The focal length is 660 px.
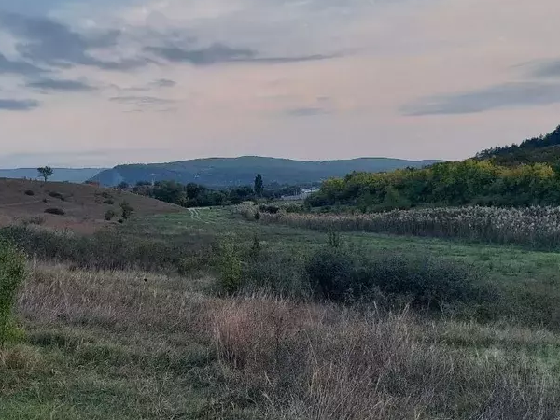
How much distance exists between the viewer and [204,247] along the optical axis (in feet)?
76.8

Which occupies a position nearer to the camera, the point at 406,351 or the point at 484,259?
the point at 406,351

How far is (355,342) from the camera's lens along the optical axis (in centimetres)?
759

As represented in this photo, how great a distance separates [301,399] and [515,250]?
19.2 metres

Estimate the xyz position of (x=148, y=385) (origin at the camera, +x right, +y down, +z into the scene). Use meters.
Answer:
(-1.32, 1.77, 6.61)

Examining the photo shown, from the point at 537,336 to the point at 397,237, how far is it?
21.2 meters

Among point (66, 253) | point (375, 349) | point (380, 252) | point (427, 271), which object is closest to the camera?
point (375, 349)

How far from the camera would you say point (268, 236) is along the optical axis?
106 ft

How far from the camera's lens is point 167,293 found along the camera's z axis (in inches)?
491

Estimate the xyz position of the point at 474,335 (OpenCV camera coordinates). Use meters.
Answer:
(2.88, 1.86, 9.87)

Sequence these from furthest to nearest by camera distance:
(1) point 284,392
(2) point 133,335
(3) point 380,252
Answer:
(3) point 380,252 → (2) point 133,335 → (1) point 284,392

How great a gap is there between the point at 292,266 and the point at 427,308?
10.8 ft

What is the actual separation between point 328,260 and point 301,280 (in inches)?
28.4

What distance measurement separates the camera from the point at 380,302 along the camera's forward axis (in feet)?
41.9

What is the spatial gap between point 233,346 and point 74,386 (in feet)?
6.26

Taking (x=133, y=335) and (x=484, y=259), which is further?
(x=484, y=259)

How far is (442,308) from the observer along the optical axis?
12.4m

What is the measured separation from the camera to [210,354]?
7.85 metres

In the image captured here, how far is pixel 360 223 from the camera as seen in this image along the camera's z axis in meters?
37.7

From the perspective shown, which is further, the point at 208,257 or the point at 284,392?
the point at 208,257

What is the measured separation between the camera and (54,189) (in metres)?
62.7

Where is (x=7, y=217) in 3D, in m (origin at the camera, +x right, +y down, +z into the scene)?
(-15.98, 0.41, 38.08)

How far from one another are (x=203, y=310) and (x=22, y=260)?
3.71 metres
